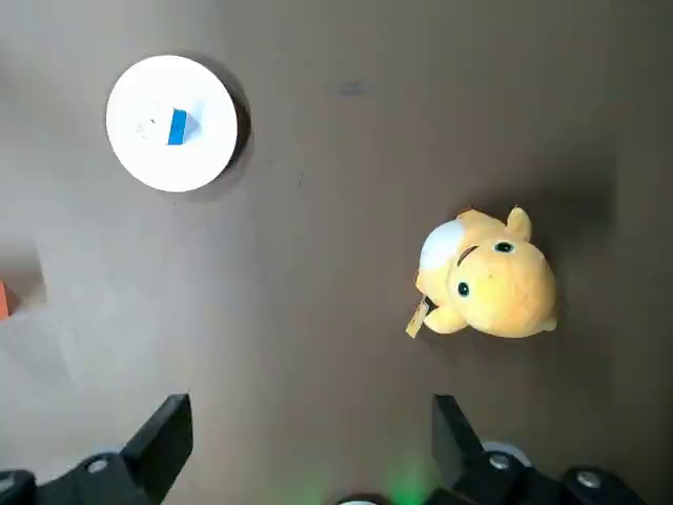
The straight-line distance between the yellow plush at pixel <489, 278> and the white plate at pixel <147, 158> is 49.1 cm.
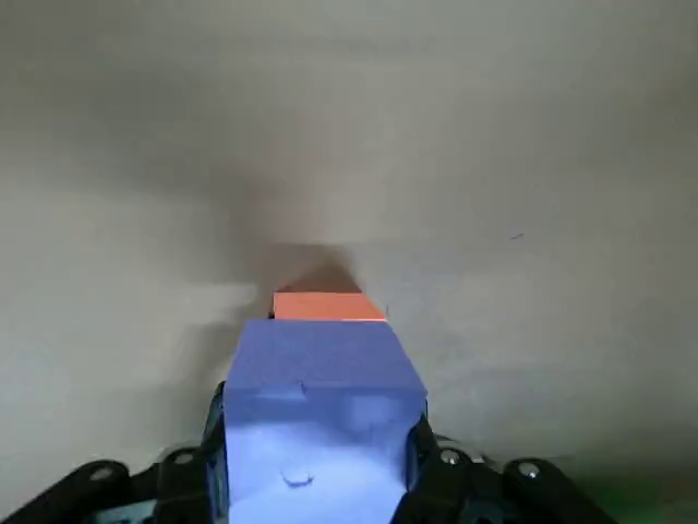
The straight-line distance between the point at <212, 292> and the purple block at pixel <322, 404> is 16.9 cm.
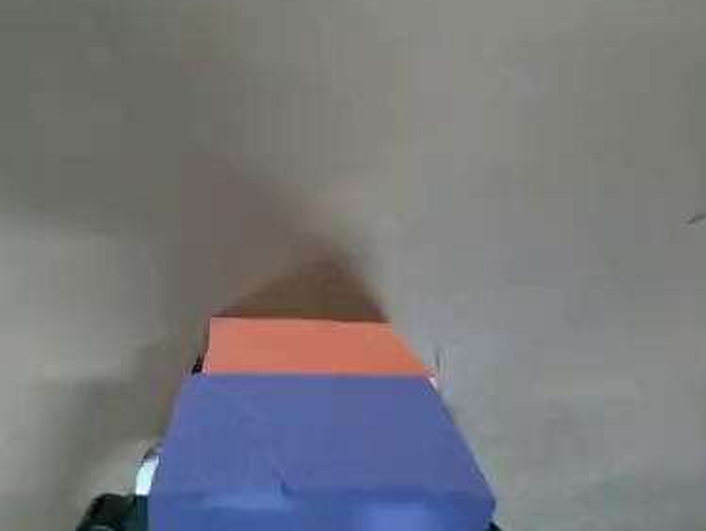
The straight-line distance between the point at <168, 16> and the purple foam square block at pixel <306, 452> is 14.7 cm.
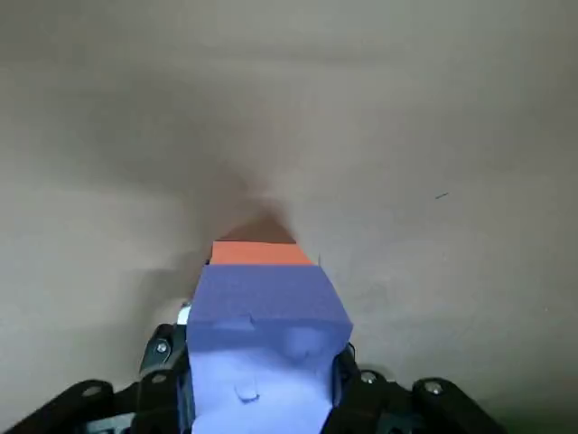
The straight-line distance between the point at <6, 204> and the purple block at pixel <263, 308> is 19.7 cm.
